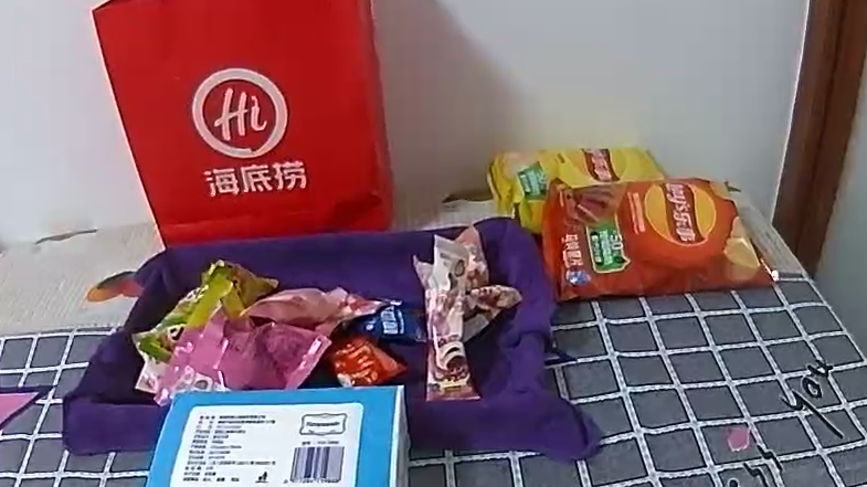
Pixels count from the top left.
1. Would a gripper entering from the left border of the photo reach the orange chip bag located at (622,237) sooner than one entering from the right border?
No.
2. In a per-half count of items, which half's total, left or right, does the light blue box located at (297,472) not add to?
Right.
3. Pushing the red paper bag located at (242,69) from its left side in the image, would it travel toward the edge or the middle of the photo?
The middle.
